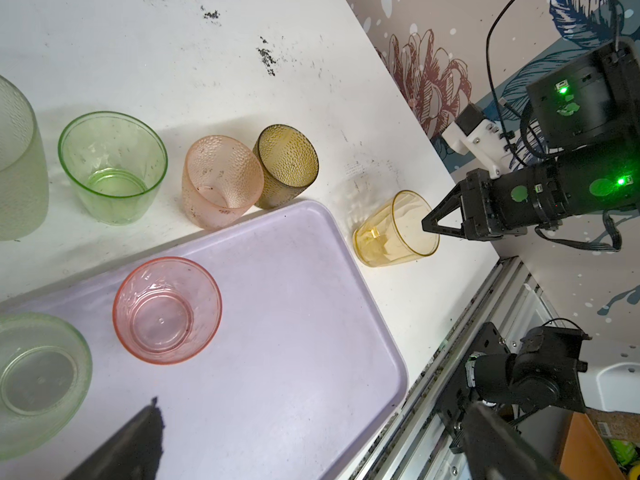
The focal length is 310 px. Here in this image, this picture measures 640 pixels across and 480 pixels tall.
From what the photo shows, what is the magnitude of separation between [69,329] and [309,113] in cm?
40.2

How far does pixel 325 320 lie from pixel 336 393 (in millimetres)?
77

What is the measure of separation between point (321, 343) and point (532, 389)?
10.11 inches

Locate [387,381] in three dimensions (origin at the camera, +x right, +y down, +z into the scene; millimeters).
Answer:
(87, 170, 400)

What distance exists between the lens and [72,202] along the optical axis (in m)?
0.284

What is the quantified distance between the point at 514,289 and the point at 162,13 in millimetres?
733

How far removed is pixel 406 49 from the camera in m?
0.667

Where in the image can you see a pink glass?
(167,310)

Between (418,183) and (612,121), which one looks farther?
(418,183)

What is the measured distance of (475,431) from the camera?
0.296ft

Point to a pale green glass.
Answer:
[2, 386]

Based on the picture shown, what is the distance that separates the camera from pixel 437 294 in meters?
0.507

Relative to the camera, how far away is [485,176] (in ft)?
1.098

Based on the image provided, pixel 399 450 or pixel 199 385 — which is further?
pixel 399 450

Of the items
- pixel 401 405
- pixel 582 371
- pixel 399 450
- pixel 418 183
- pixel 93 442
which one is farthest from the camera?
pixel 418 183

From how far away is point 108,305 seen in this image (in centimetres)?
27.1

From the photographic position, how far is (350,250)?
0.441m

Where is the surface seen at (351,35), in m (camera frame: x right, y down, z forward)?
(0.060, -0.375, 0.614)

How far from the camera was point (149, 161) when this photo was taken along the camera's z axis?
0.287m
